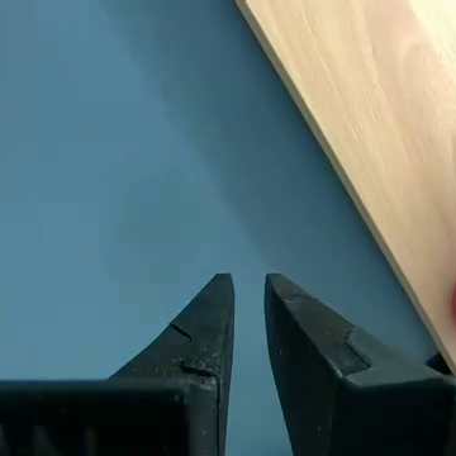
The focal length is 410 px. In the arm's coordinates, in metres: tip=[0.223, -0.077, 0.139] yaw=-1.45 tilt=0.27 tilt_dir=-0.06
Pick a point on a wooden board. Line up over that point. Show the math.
Wooden board: at (449, 139)
Where the gripper would land: (225, 236)
Offset right in the image ≈ 0.116 m
Offset up in the image ≈ 0.056 m
Image right, in the arm's axes = (cos(yaw), sin(yaw)) = (cos(-1.45), sin(-1.45)) = (0.121, -0.993)
Image up, in the arm's axes = (-sin(yaw), cos(yaw)) = (0.993, 0.121)
Move = offset right × image right + offset up × image up = 0.116 × (0.121, -0.993) + 0.056 × (0.993, 0.121) = (0.070, -0.108) m
New position = tip + move = (0.223, -0.077) + (0.070, -0.108) = (0.293, -0.185) m
Distance to move = √(0.070² + (-0.108)²) = 0.129 m
Lined up before moving (within 0.02 m)? 0.129 ≥ 0.02, so no
